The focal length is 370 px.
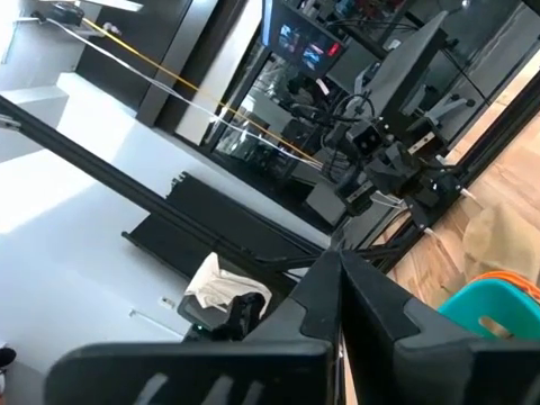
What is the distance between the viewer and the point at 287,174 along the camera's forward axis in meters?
4.39

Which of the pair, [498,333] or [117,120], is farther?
[117,120]

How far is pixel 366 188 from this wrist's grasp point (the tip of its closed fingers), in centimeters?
50.3

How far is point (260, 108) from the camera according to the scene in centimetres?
400.0

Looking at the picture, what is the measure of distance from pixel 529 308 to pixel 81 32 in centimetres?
395.0

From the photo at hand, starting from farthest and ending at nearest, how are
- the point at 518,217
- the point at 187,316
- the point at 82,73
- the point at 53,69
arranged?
the point at 82,73, the point at 53,69, the point at 187,316, the point at 518,217

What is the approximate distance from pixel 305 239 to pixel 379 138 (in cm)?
368.1

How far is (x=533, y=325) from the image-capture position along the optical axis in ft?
1.07

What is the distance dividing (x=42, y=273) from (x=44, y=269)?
0.04 meters

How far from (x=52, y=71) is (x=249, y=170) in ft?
6.94

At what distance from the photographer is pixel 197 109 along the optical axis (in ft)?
13.11

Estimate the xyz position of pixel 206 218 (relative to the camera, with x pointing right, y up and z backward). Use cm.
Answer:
(-61.7, -16.1, -369.6)

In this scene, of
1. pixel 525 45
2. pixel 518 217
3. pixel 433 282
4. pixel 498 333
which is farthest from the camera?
pixel 525 45

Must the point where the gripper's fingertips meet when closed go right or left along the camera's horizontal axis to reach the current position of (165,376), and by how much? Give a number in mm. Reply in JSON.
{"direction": "left", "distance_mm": 32}

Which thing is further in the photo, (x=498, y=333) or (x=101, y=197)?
(x=101, y=197)

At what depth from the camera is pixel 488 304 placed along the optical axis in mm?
391

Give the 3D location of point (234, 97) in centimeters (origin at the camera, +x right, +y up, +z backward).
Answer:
(-36.2, 111.3, -390.8)

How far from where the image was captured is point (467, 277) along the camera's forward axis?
0.50 m

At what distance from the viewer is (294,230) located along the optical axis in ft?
14.00

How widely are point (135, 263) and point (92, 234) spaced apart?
45.0cm

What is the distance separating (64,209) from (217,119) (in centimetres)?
169.4

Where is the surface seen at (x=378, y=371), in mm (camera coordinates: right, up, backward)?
(20, -31, -64)

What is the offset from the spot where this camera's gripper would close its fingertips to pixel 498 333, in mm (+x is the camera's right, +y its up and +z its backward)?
(249, -137, -295)

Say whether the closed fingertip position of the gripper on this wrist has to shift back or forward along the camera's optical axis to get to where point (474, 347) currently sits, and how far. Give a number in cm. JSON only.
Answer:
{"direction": "back", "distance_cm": 7.4}

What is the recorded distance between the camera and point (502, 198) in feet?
1.92

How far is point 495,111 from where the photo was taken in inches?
30.26

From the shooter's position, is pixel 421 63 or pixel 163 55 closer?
pixel 421 63
